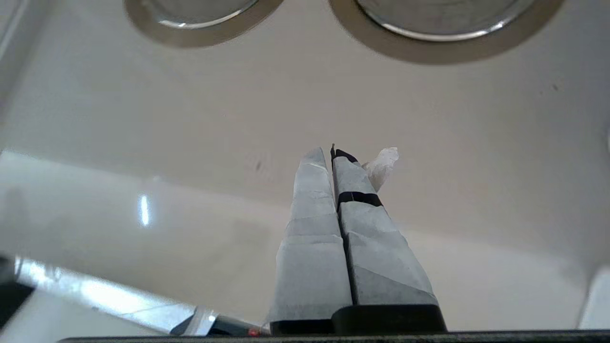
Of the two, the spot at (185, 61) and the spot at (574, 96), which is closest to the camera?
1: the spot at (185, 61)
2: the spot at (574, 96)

2

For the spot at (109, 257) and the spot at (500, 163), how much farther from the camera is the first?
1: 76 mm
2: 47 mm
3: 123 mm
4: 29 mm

1

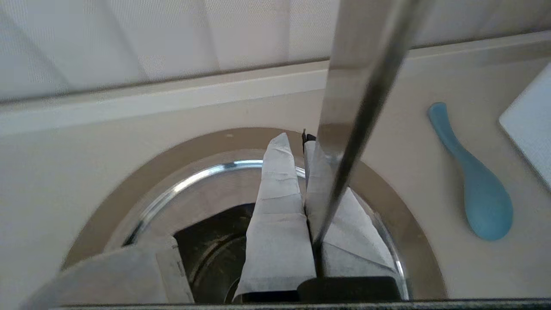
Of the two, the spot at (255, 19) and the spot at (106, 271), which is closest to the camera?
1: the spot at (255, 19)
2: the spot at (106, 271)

2

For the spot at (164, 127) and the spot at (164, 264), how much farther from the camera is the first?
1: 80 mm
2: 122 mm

1

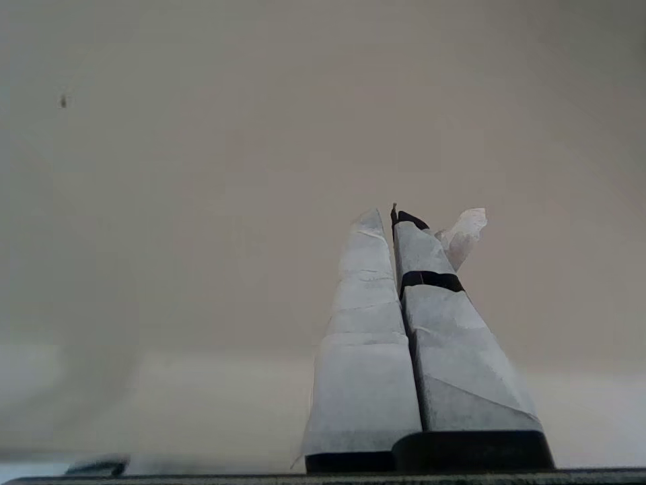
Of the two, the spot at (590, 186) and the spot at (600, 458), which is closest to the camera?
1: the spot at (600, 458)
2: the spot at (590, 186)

1

